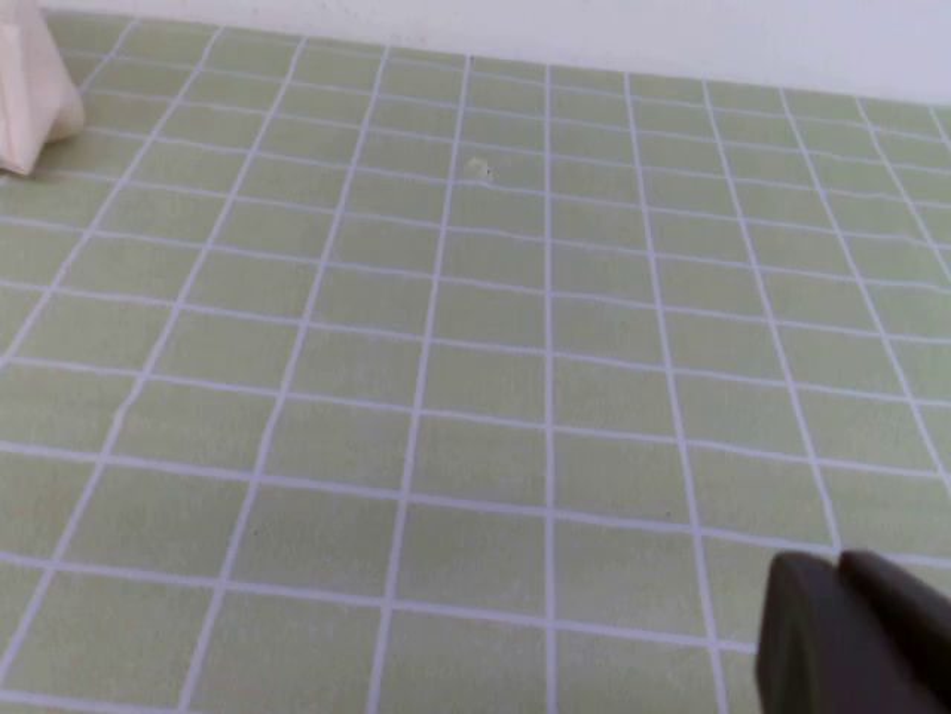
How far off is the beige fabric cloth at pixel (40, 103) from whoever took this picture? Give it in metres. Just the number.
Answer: 0.382
